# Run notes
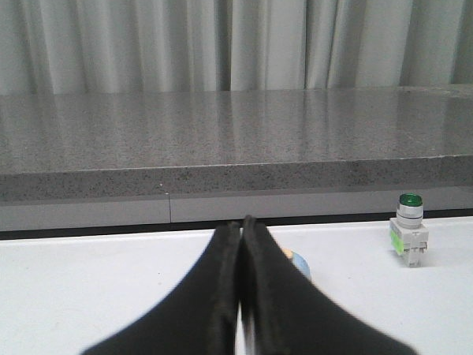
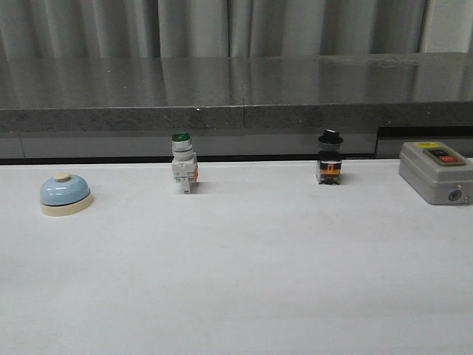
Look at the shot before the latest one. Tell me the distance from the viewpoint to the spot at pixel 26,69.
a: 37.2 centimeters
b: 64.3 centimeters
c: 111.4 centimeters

c: 111.4 centimeters

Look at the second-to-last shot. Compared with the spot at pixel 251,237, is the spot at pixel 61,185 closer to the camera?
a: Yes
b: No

b: No

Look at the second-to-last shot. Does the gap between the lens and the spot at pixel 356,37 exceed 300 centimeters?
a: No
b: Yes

a: No

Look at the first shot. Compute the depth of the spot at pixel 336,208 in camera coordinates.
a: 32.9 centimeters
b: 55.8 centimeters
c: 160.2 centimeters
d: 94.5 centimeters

b: 55.8 centimeters

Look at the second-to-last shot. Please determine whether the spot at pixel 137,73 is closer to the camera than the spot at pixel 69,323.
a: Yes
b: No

b: No

